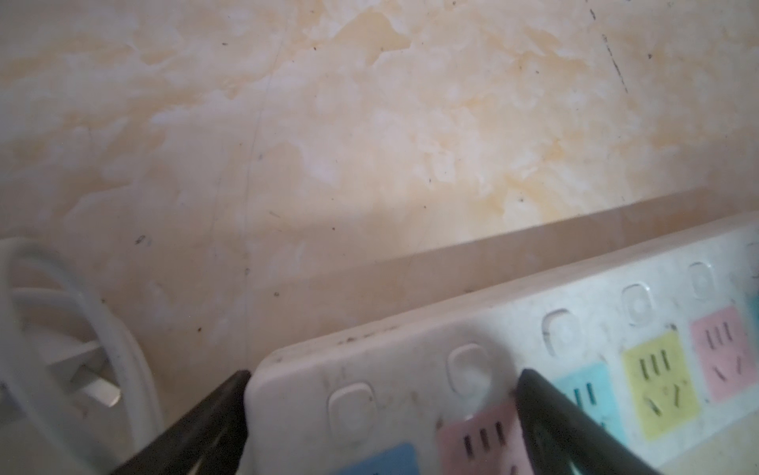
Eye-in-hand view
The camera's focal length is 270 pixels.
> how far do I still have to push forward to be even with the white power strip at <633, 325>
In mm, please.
22 mm
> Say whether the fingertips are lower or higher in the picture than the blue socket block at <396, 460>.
higher
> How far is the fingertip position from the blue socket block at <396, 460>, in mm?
19 mm
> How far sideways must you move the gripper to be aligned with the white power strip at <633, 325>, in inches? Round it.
right 4 in
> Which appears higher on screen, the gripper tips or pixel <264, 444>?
the gripper tips
